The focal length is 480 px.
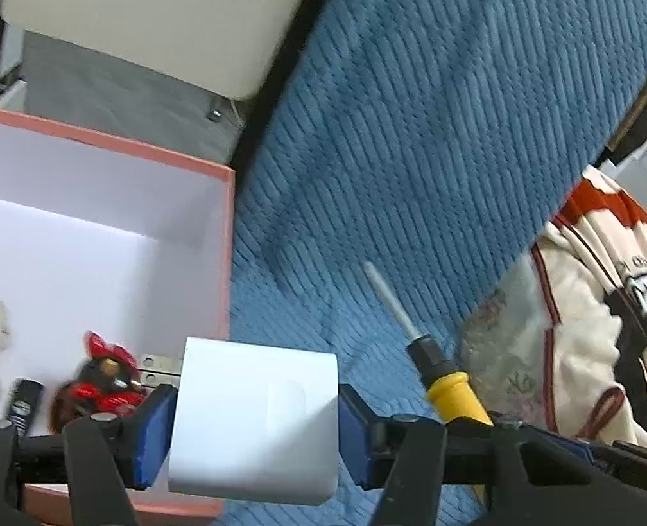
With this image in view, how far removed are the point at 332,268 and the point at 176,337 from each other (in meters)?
0.204

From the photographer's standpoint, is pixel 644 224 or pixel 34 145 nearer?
pixel 34 145

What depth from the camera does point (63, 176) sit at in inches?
17.43

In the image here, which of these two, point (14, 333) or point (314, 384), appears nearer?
point (314, 384)

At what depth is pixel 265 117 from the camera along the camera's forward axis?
0.455 m

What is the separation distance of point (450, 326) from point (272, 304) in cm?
26.1

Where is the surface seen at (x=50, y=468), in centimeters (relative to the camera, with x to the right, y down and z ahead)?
(-5.5, 4.3, 8.1)

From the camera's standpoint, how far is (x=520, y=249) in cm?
57.2

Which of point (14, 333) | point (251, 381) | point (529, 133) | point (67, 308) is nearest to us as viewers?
point (251, 381)

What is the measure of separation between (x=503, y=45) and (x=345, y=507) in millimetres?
467

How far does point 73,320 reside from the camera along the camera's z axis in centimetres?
40.4

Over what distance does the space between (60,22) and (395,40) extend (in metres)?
0.334

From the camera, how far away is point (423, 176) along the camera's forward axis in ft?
1.669

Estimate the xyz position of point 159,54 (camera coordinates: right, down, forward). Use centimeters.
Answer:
(-15.5, -20.7, 42.3)

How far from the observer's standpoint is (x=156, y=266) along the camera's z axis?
0.494m

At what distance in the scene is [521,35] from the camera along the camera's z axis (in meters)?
0.417

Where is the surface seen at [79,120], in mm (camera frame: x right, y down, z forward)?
(-691, -423, 1220)

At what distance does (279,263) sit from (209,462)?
0.428 meters

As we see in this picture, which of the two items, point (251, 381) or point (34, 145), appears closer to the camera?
point (251, 381)

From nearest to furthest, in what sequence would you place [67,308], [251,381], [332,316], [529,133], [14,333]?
[251,381] → [14,333] → [67,308] → [529,133] → [332,316]

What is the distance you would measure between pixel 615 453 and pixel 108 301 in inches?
17.08

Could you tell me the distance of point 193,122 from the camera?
1458 millimetres

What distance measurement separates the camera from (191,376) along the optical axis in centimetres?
13.7
